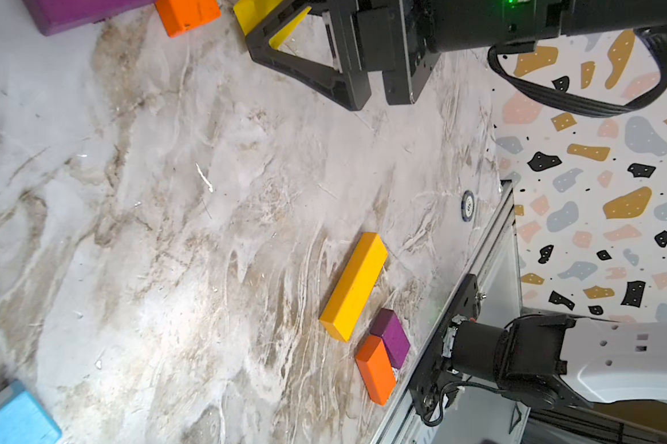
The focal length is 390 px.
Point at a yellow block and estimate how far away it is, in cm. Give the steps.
Location: (356, 284)
Edges: (331, 335), (378, 235)
Apparent size = sqrt((378 - 331)^2 + (335 - 235)^2) = 110 px
True size: about 9.2 cm
Depth = focal length * true size / apparent size = 390 * 9.2 / 110 = 32.6 cm
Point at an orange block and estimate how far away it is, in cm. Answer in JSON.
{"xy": [371, 358], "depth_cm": 35.2}
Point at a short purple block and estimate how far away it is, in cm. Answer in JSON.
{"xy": [386, 327], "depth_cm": 36.8}
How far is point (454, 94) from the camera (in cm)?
46.9
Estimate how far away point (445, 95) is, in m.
0.453
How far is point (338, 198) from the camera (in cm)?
32.2
